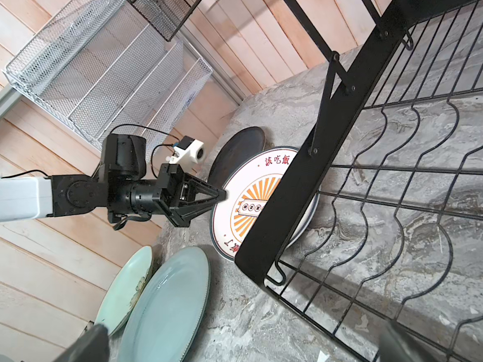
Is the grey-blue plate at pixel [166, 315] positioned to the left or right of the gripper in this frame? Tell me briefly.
Left, I think.
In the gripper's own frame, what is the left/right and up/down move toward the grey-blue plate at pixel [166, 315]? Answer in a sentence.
Move 12 cm left and 31 cm down.
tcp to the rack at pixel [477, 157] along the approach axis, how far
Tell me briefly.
Around 16 cm to go.
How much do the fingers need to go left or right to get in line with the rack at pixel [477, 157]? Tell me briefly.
21 cm right or so.
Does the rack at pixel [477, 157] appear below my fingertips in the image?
No.
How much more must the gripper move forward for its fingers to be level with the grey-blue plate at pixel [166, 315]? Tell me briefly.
Still 26 cm.
